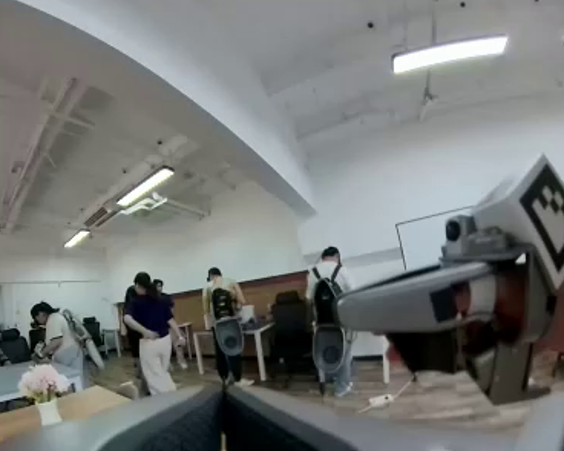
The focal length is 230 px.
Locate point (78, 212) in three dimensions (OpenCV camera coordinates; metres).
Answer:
(-4.269, -0.482, 3.815)

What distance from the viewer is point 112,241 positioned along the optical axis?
527.6 centimetres

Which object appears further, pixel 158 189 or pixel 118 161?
pixel 158 189

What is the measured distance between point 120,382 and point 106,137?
3864 millimetres

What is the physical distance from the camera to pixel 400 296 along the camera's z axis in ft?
0.472

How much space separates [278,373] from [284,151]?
114.54 inches

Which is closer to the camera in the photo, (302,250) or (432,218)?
(432,218)

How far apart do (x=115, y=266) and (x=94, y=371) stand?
116.60 inches

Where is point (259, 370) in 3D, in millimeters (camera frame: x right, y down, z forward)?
(-231, 2020, 2860)

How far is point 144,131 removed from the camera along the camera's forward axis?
8.738 ft

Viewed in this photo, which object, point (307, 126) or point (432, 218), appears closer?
point (432, 218)

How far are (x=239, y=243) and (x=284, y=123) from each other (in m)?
2.061

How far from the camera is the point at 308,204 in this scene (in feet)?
9.744

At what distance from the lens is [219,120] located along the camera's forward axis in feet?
4.085

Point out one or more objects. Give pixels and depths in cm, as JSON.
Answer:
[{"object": "vase", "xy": [49, 413], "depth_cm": 27.2}]

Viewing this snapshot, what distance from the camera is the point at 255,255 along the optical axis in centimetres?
385.3

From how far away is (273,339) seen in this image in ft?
10.321

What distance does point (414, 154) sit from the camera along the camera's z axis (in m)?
3.259
